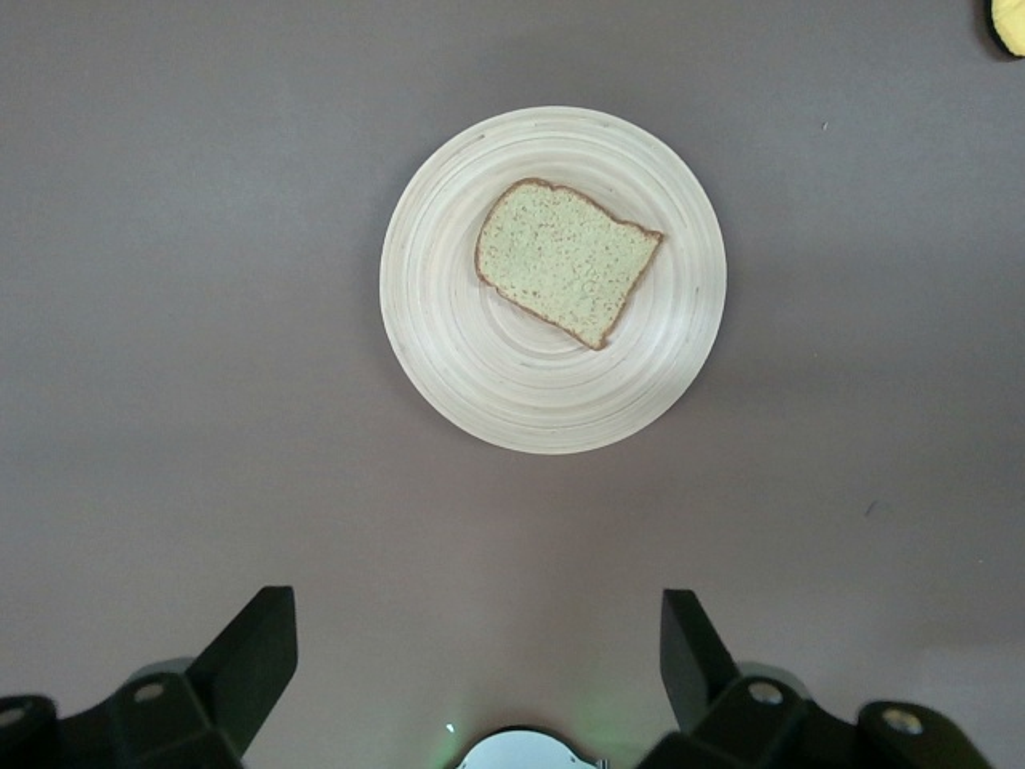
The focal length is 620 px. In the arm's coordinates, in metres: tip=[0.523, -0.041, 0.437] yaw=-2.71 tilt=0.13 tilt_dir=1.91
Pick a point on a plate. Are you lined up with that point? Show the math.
Plate: at (481, 367)
Where the gripper would land: (512, 356)
Gap right in the image ≈ -0.030 m
Gap up in the image ≈ -0.009 m
Image right, in the arm's axes = (cos(yaw), sin(yaw)) = (cos(-2.71), sin(-2.71)) = (-0.908, -0.418)
Image up, in the arm's axes = (-sin(yaw), cos(yaw)) = (0.418, -0.908)
Move = gap right × image right + gap up × image up = -0.030 × (-0.908, -0.418) + (-0.009) × (0.418, -0.908) = (0.023, 0.021) m
Target = tip + move = (0.523, -0.041) + (0.023, 0.021) = (0.546, -0.020) m
Distance to move = √(0.023² + 0.021²) = 0.031 m
Lined up (within 0.02 m)? 0.031 ≥ 0.02, so no
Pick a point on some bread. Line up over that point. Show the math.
Bread: at (566, 261)
Where the gripper would land: (512, 356)
Gap right in the image ≈ 0.049 m
Gap up in the image ≈ 0.087 m
Image right, in the arm's axes = (cos(yaw), sin(yaw)) = (cos(-2.71), sin(-2.71)) = (-0.908, -0.418)
Image up, in the arm's axes = (-sin(yaw), cos(yaw)) = (0.418, -0.908)
Move = gap right × image right + gap up × image up = 0.049 × (-0.908, -0.418) + 0.087 × (0.418, -0.908) = (-0.008, -0.099) m
Target = tip + move = (0.523, -0.041) + (-0.008, -0.099) = (0.515, -0.140) m
Distance to move = √((-0.008)² + (-0.099)²) = 0.099 m
Lined up already (within 0.02 m)? 0.099 ≥ 0.02, so no
